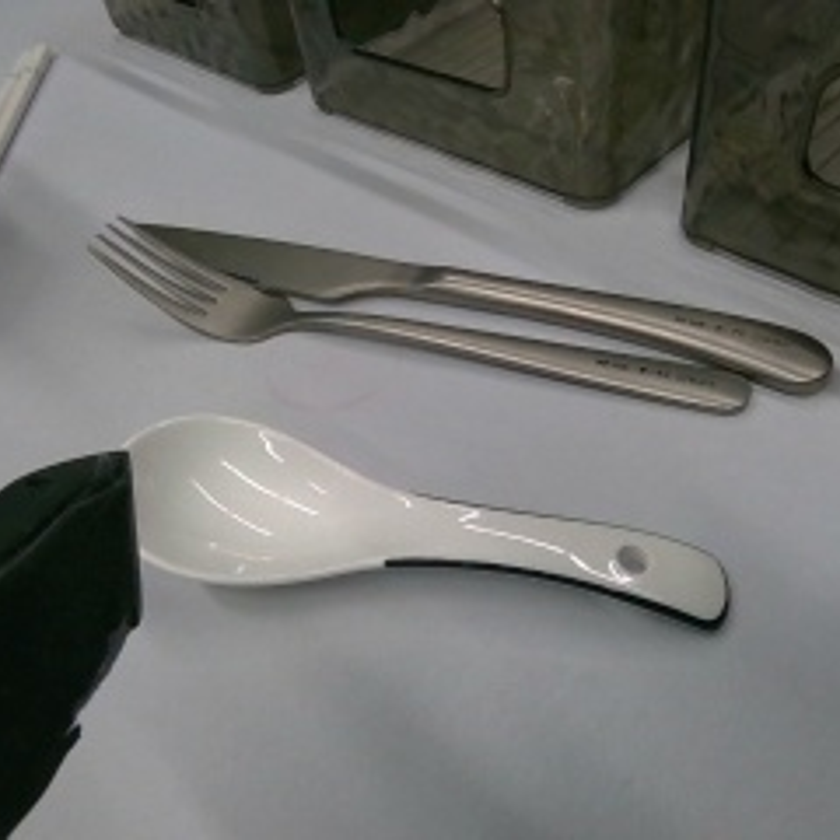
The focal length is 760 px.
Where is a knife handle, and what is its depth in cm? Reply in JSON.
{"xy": [747, 344], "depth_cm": 19.2}
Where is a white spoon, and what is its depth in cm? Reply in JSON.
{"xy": [257, 516], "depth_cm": 17.6}
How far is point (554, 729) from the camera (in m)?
0.141
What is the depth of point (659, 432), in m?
0.183
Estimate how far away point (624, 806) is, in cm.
13.0
